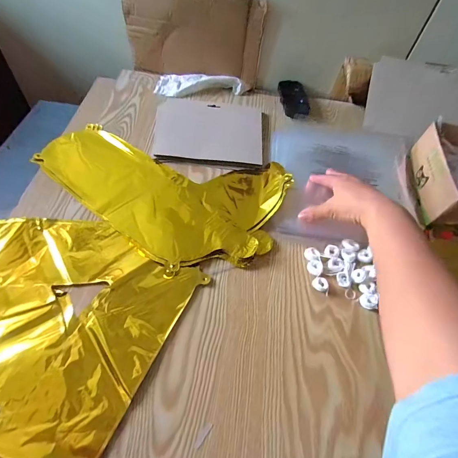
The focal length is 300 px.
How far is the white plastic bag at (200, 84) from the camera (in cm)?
65.7
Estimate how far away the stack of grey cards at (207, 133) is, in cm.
58.0
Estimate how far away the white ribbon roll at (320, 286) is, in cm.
41.0
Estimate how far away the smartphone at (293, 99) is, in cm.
64.5
